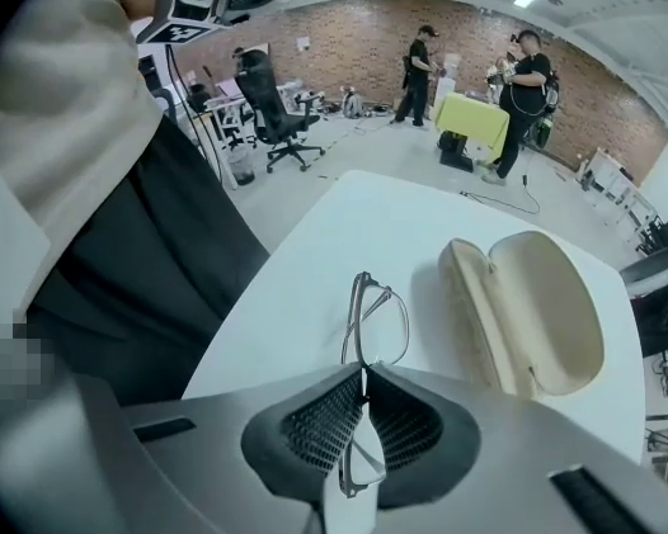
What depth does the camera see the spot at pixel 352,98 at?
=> Roughly 276.2 centimeters
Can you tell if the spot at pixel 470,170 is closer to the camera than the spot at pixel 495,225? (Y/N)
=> N
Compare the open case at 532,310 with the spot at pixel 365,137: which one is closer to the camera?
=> The open case at 532,310
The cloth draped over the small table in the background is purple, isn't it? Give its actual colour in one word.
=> Yellow
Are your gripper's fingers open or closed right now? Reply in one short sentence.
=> My gripper's fingers are nearly closed, with the glasses between them.
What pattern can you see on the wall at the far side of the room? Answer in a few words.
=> Rows of brown bricks
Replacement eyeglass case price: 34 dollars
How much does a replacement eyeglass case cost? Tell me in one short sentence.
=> A replacement eyeglass case costs 34 dollars.
